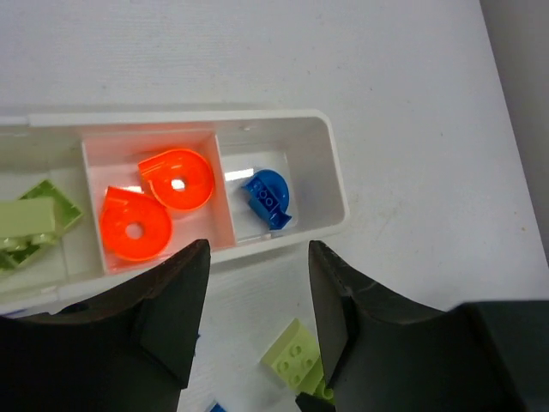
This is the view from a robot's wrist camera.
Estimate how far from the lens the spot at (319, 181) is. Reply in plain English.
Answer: Estimated at 28.5 cm.
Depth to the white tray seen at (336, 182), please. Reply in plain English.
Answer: Looks like 26.8 cm.
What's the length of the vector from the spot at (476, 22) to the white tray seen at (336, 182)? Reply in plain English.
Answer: approx 44.8 cm
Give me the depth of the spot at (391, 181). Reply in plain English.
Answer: Depth: 38.2 cm.
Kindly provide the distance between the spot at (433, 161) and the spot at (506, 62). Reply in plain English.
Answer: They're about 27.3 cm apart.
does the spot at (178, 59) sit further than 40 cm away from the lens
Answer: no
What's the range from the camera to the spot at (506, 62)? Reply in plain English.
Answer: Maybe 53.6 cm.
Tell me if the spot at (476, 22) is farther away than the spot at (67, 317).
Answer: yes
